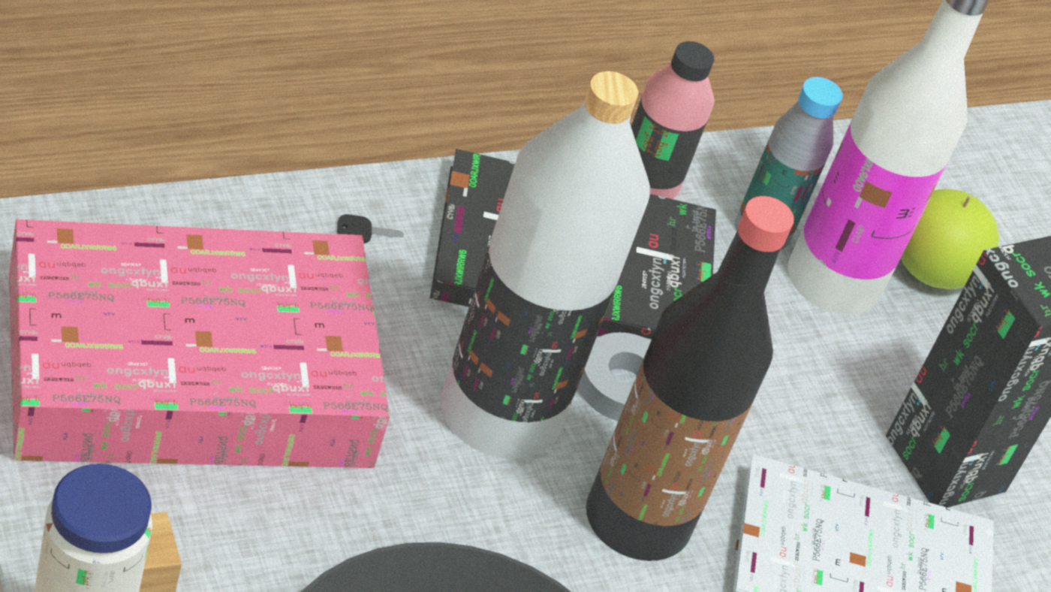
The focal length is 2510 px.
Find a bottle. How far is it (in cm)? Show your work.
Pixel: (548, 276)
Opposite edges: (490, 243), (616, 284)
Apparent span = sqrt((616 - 490)^2 + (284 - 243)^2) = 133 px
Actual span ≈ 8.6 cm
Depth = focal length * actual span / apparent span = 2510 * 8.6 / 133 = 162.3 cm
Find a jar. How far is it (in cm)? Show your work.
Pixel: (95, 532)
Opposite edges: (44, 523), (149, 540)
Apparent span = sqrt((149 - 44)^2 + (540 - 523)^2) = 106 px
Actual span ≈ 6.0 cm
Depth = focal length * actual span / apparent span = 2510 * 6.0 / 106 = 142.1 cm
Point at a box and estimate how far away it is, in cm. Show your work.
Pixel: (193, 346)
Opposite edges: (10, 339), (378, 347)
Apparent span = sqrt((378 - 10)^2 + (347 - 339)^2) = 368 px
Actual span ≈ 24.3 cm
Depth = focal length * actual span / apparent span = 2510 * 24.3 / 368 = 165.7 cm
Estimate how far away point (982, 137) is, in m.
2.085
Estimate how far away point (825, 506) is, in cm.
174.2
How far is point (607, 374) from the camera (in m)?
1.779
